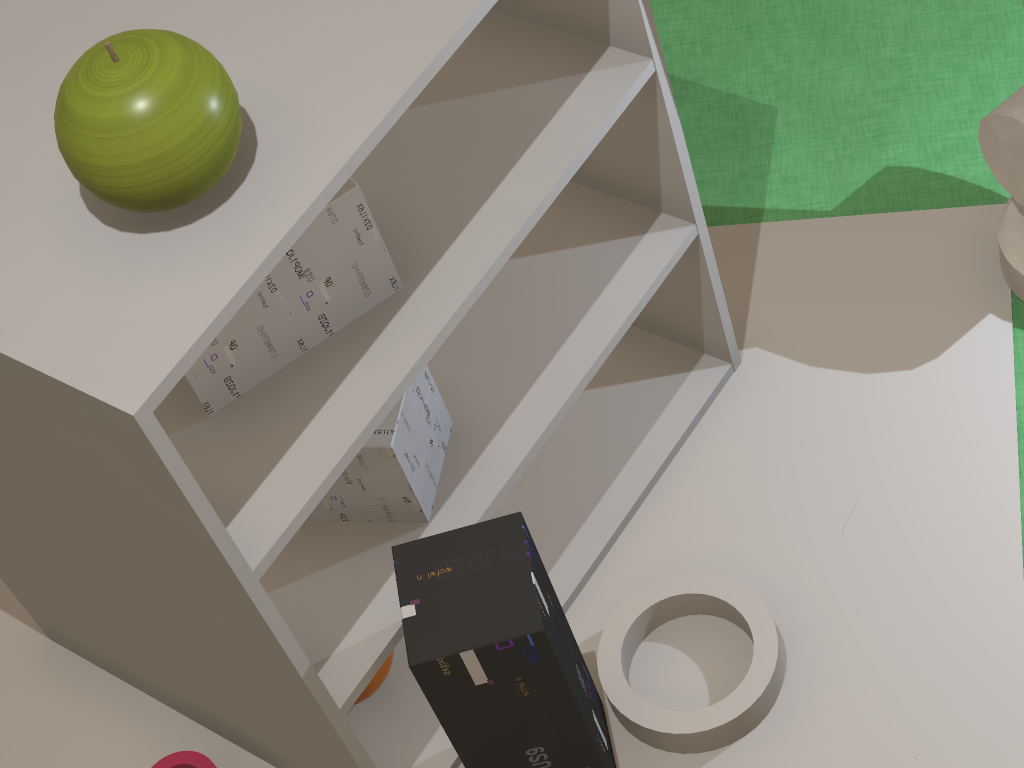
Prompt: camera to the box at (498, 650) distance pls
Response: 40.0 in

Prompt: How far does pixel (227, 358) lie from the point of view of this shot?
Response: 40.3 in

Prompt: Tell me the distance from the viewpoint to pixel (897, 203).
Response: 54.5 in

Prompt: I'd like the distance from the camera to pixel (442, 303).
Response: 41.3 in

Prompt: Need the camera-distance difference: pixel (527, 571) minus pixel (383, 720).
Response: -7.8 in

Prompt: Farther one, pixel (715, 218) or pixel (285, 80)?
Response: pixel (715, 218)

